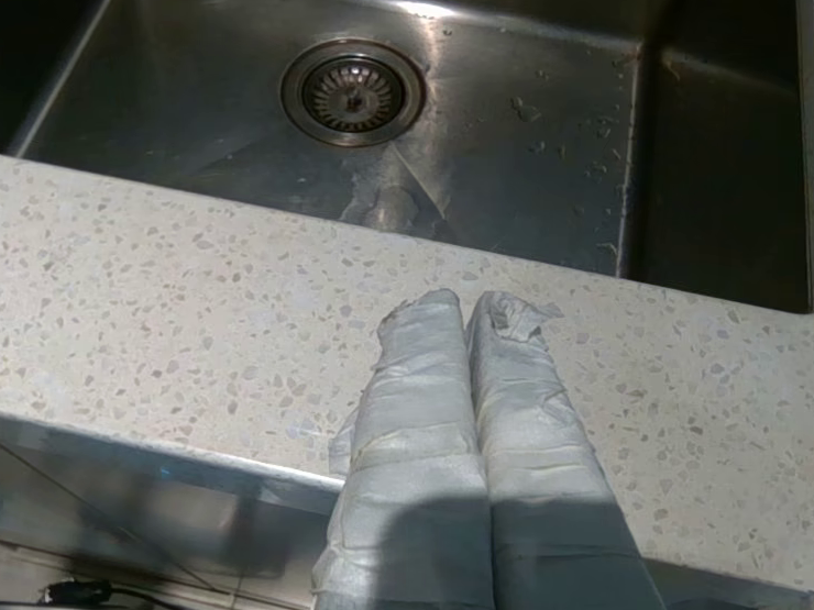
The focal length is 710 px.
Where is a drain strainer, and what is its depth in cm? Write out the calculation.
Location: (353, 91)
Opposite edges: (282, 93), (422, 93)
Span in pixels = 422 - 282 = 140 px
Physical span ≈ 11.5 cm
Depth = focal length * physical span / span in pixels = 710 * 11.5 / 140 = 58.3 cm
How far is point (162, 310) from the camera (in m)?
0.244
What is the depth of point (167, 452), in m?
0.225
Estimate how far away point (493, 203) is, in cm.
53.5
